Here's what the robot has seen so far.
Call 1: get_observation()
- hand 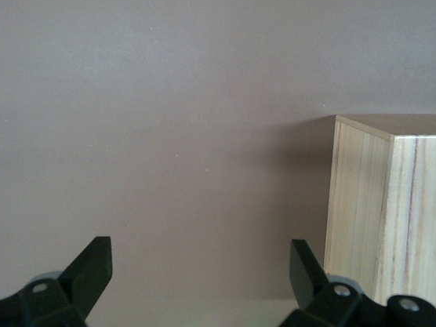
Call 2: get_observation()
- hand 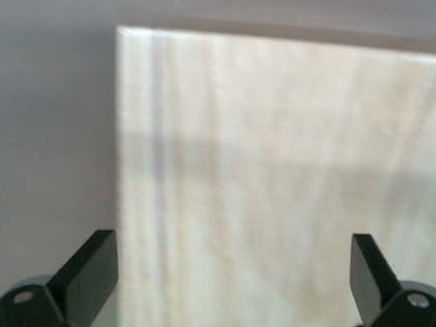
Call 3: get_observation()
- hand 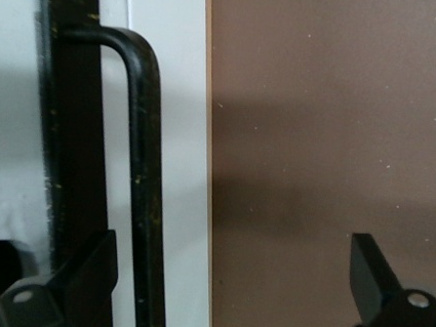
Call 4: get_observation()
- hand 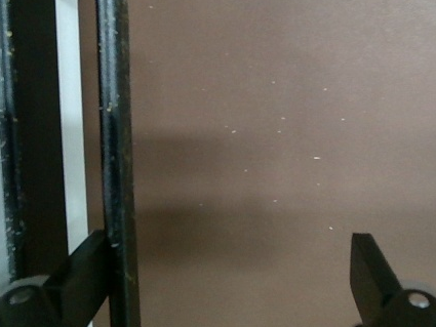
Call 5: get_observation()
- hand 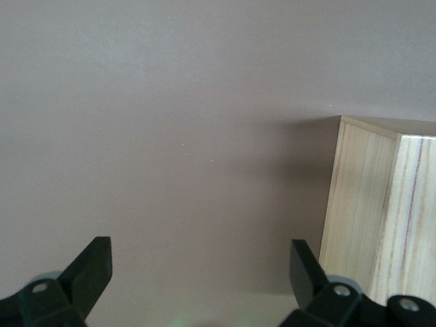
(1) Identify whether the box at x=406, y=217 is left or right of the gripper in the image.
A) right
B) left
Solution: A
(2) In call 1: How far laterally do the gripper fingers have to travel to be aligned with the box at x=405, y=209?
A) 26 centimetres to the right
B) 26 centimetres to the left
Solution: A
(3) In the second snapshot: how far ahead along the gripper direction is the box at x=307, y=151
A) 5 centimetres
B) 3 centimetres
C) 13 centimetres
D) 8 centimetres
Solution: C
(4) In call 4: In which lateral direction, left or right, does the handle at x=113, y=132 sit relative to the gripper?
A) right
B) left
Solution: B
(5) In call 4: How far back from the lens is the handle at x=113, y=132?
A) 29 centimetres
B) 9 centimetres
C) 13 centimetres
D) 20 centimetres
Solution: C
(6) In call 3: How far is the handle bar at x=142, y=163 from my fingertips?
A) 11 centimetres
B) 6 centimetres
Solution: B
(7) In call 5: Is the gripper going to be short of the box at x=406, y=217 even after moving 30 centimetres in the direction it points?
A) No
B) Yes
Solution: A
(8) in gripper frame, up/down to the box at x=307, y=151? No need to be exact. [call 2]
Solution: 2 centimetres up
